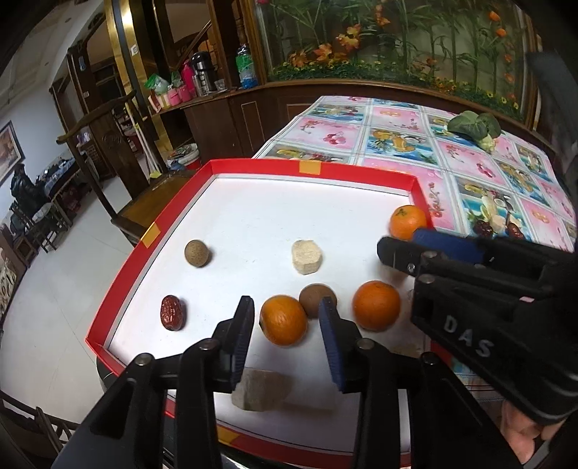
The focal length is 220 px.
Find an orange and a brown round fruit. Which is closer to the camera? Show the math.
Orange: pixel (284, 319), depth ≈ 12.1 cm
Brown round fruit: pixel (195, 249), depth ≈ 17.8 cm
Comparison: 12.1 < 17.8
Answer: orange
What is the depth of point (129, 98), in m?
0.68
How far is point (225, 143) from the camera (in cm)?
141.8
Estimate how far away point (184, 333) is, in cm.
14.9
